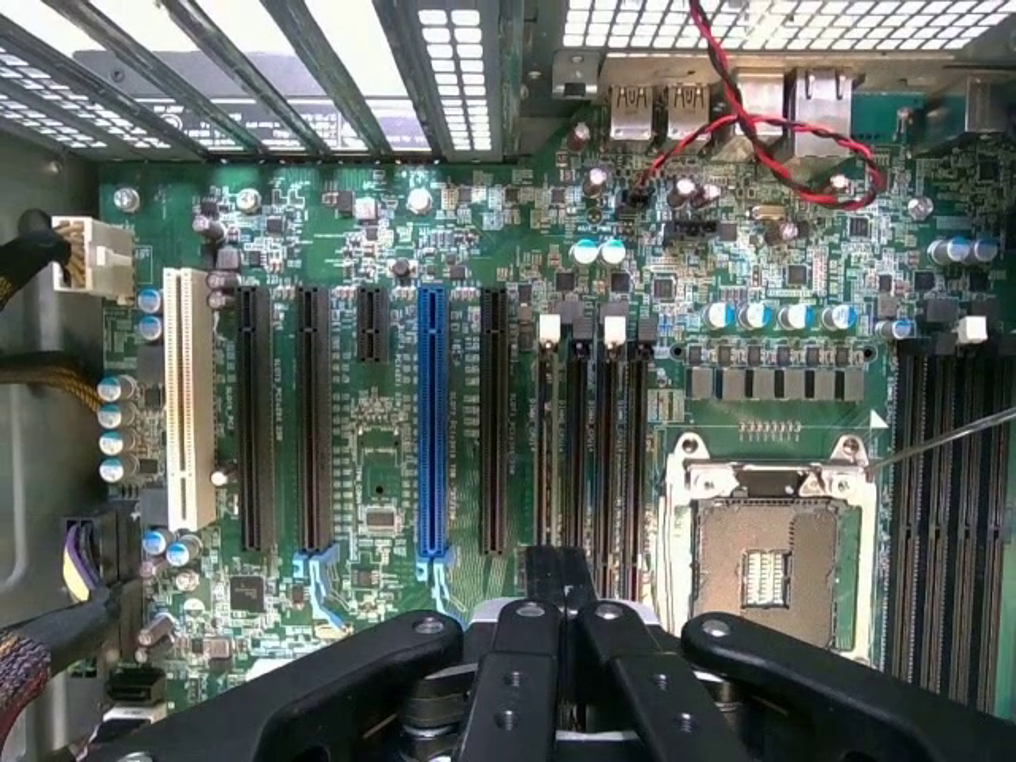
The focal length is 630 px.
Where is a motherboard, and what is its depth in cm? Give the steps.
Location: (407, 373)
Opposite edges: (110, 423), (936, 381)
Span in pixels = sqrt((936 - 110)^2 + (423 - 381)^2) = 827 px
Physical span ≈ 28.2 cm
Depth = focal length * physical span / span in pixels = 630 * 28.2 / 827 = 21.5 cm
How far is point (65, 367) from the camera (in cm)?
20.1
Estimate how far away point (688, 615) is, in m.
0.218
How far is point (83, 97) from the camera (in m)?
0.159
